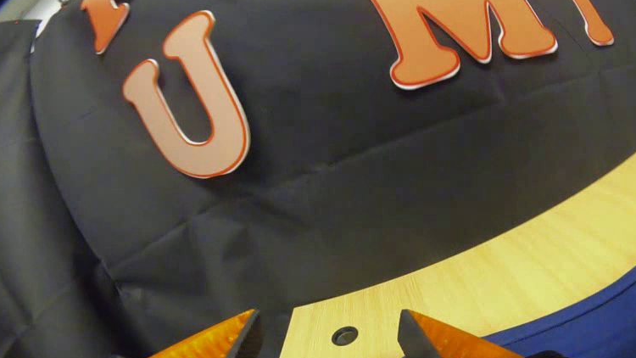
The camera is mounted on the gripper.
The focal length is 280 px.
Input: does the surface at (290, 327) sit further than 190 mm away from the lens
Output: yes
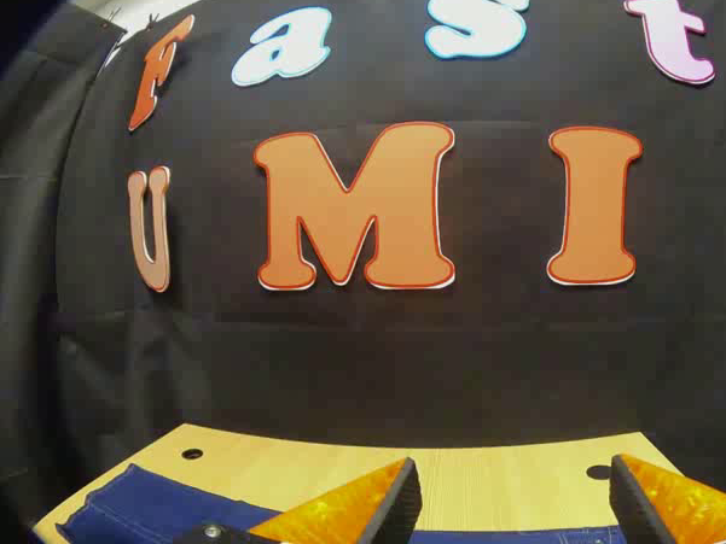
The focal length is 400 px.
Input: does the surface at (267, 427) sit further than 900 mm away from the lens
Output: no
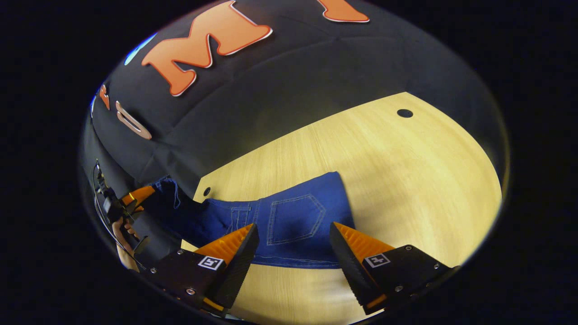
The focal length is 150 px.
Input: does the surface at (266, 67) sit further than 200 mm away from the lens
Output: yes
